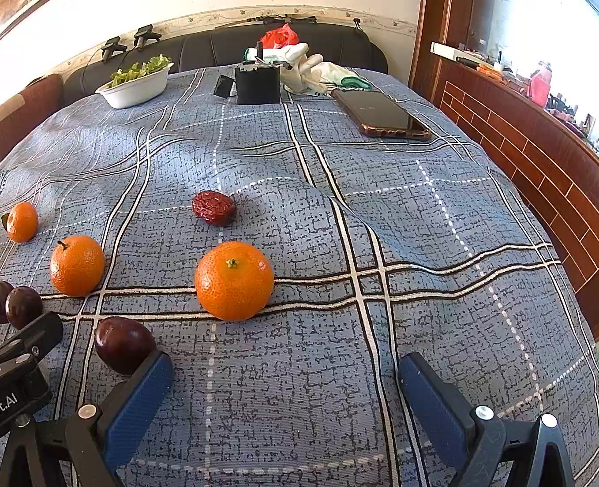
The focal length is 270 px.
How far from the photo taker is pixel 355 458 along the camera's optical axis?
0.07 metres

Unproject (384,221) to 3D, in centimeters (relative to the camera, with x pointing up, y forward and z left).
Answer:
(1.4, 16.2, -5.3)

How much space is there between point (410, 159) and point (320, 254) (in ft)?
0.38

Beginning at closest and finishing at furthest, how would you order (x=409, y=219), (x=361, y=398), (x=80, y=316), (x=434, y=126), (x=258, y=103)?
(x=361, y=398) < (x=80, y=316) < (x=409, y=219) < (x=434, y=126) < (x=258, y=103)

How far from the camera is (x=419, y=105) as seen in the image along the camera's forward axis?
0.33 metres

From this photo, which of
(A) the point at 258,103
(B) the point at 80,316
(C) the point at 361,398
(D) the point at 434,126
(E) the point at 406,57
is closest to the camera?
(C) the point at 361,398

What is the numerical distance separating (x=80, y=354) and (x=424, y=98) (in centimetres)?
159.5

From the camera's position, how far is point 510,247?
5.45 inches

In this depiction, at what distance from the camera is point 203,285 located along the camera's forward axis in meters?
0.11

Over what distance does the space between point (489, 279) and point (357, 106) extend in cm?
24.6

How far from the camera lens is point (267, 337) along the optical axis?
114 millimetres

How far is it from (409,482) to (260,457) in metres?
0.06

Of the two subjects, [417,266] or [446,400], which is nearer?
[446,400]

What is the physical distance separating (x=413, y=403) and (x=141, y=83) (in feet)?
1.68

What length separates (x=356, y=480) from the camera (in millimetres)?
67

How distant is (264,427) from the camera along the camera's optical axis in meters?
0.09

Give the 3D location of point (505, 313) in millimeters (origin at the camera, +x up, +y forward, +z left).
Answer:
(-34, 113, -114)

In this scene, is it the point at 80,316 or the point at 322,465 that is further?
the point at 80,316

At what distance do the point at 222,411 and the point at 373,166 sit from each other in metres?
0.18

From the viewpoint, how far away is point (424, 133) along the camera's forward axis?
24.6cm

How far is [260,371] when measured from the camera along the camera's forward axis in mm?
103

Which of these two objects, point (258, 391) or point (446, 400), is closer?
point (446, 400)

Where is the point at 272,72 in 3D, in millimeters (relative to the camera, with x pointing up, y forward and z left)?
(215, 288, 30)
